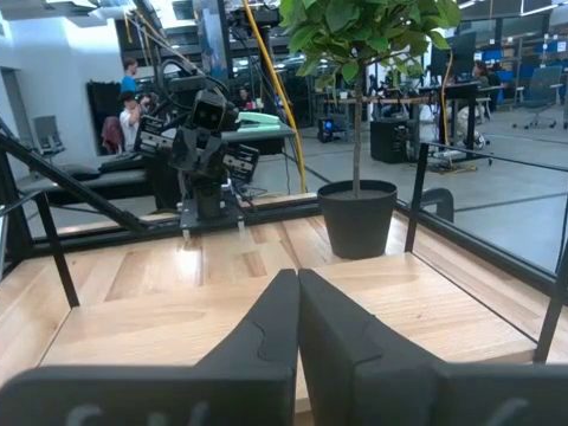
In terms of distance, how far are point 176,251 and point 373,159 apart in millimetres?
4926

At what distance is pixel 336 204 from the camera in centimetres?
55.3

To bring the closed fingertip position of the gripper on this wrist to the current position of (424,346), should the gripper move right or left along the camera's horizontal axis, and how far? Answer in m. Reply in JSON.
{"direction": "right", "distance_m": 0.111}

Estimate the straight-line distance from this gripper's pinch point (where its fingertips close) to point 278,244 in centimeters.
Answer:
56.1

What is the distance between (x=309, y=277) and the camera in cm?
9.9

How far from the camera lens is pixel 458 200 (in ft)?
11.553

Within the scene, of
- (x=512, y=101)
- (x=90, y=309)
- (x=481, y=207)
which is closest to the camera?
(x=90, y=309)

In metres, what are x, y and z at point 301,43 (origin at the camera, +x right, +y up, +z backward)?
(0.021, 0.210, -0.475)

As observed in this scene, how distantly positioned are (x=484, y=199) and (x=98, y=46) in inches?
182.77

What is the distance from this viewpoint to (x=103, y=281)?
58.3 cm

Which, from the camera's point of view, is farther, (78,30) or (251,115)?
(78,30)

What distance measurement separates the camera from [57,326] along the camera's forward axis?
1.542 ft

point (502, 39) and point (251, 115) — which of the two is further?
point (502, 39)

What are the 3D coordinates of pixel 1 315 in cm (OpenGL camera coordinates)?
(-39.3, -14.3, -50.7)

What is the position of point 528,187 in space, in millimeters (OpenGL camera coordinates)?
(2279, 237, -3683)

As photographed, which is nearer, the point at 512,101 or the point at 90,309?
the point at 90,309

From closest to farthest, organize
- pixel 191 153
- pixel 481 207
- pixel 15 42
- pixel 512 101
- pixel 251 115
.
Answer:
pixel 191 153
pixel 251 115
pixel 481 207
pixel 15 42
pixel 512 101

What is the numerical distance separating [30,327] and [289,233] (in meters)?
0.429

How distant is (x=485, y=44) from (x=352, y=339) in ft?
18.951

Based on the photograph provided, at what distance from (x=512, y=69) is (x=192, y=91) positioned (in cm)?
547.0

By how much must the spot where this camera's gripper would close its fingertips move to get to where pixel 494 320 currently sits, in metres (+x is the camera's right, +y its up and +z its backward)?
(0.182, -0.076, -0.239)

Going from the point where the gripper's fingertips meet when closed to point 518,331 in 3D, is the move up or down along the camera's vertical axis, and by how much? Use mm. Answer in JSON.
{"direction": "down", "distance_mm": 81}

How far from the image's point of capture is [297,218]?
0.793 meters

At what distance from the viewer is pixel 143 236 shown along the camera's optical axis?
0.740 metres

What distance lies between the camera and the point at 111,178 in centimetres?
106.9

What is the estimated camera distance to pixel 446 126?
15.763 feet

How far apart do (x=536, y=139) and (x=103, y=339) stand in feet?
18.470
